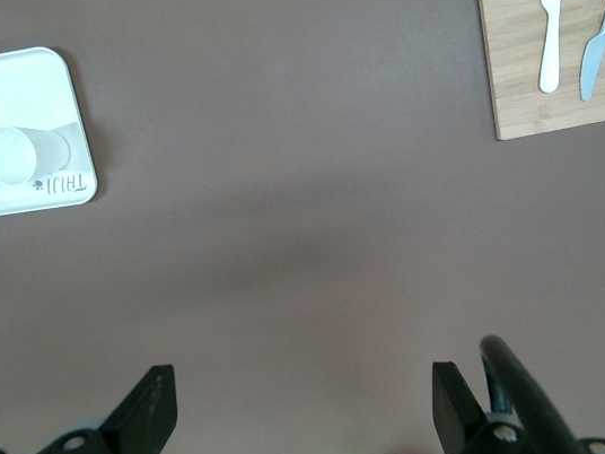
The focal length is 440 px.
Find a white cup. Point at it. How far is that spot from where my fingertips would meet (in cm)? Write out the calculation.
Where the fingertips would meet: at (303, 369), depth ≈ 16.4 cm
White cup: at (15, 155), depth ≈ 57.4 cm
Ahead = object depth − fingertip depth = 57.4 − 16.4 = 41.0 cm
Right of the fingertips ≈ -40.9 cm
Down from the fingertips ≈ -13.3 cm
Straight-line distance = √(ahead² + right² + down²) = √(41.0² + (-40.9)² + (-13.3)²) = 59.4 cm
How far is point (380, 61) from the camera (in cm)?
57.2
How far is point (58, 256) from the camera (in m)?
0.666
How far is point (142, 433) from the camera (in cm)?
12.3
